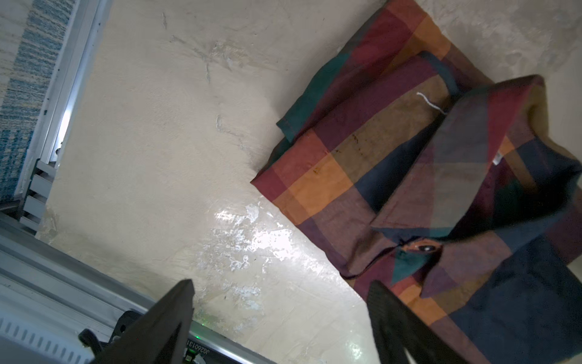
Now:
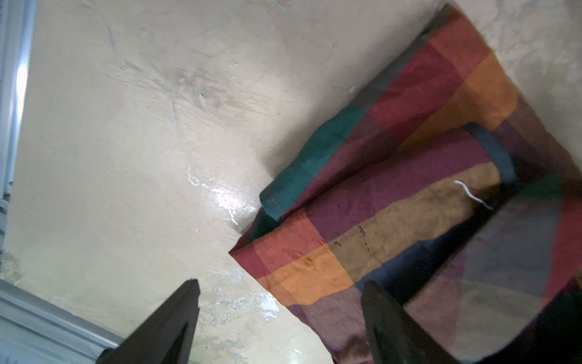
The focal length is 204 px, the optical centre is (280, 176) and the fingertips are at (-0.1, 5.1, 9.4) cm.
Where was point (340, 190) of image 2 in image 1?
[337, 109]
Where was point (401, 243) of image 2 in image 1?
[386, 148]
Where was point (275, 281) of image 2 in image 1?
[290, 195]
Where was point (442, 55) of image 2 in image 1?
[395, 16]
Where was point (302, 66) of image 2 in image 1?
[302, 34]
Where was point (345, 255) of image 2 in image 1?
[345, 161]
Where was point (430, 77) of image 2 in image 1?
[389, 30]
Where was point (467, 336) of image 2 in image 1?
[441, 204]
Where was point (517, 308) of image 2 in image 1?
[472, 174]
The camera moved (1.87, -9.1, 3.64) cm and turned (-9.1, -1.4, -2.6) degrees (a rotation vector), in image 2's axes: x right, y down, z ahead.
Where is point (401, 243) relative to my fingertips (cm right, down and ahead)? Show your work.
Match in image 1: (386, 148)
Lens distortion: small
Corrected for the turn = (386, 148) rotated by (9.1, 1.4, 2.6) degrees = (398, 119)
Disparity in y = 119 − 243 = -124 px
Pixels from centre = 119 − 176 = -57 px
Depth = (focal length × move down − pixels from centre × move ahead) / disparity = (204 × (-9.1) − (-57) × 3.64) / (-124) = (-1856.4 − (-207.48)) / (-124) = -1648.92 / (-124) = 13.3 cm
Right of the camera ≈ 8.0 cm
Down from the camera ≈ 4.1 cm
From the fingertips = (right, down, depth) − fingertips = (8.0, 4.1, 13.3) − (-0.1, 5.1, 9.4) = (8.1, -1.0, 3.9) cm
If I closed now, would that point be between the fingertips? no
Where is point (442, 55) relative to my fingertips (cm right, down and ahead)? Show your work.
Match in image 1: (395, 16)
Lens distortion: small, but non-square pixels can throw off triangulation
Depth by eye ≈ 12.4 cm
Right of the camera ≈ 9.9 cm
Down from the camera ≈ -6.9 cm
From the fingertips = (right, down, depth) − fingertips = (9.9, -6.9, 12.4) − (-0.1, 5.1, 9.4) = (10.0, -12.0, 3.0) cm
If I closed now, would that point be between the fingertips? no
